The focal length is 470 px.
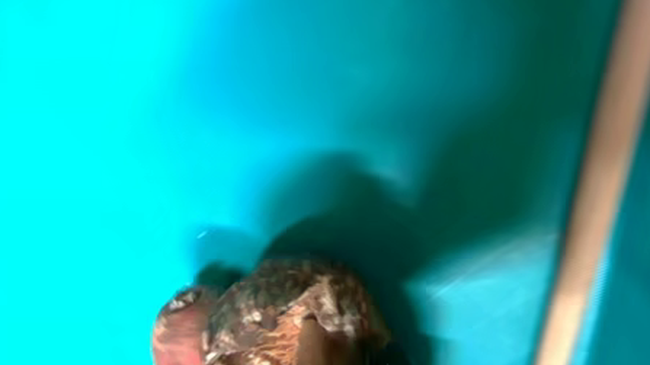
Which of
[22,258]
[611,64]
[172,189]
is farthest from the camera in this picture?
[22,258]

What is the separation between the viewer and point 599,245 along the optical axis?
0.089 meters

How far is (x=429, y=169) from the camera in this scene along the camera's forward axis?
0.095 metres

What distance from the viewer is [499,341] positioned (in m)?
0.108

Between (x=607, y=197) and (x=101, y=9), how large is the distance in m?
0.111

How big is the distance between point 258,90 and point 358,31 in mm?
26

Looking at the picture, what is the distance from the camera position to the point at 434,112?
90mm

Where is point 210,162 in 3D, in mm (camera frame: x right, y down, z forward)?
(-27, -5, 114)

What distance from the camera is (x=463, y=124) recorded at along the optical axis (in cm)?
8.9

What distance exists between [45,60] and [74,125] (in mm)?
16

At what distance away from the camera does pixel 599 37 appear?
74 millimetres

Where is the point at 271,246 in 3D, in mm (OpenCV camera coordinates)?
(-13, 16, 119)

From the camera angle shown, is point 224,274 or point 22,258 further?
point 22,258

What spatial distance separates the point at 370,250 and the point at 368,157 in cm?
2.3

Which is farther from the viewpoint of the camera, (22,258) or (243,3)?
(22,258)

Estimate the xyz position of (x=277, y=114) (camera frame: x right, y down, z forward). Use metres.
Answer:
(-0.010, -0.014, 0.102)

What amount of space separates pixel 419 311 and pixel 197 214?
6.1cm

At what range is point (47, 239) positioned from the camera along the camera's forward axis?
15.0 cm

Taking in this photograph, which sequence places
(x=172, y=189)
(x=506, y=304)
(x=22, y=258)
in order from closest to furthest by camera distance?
(x=506, y=304), (x=172, y=189), (x=22, y=258)

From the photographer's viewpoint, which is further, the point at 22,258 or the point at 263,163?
the point at 22,258

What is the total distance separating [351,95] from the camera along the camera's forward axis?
3.72 inches

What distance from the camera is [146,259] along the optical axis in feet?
0.453
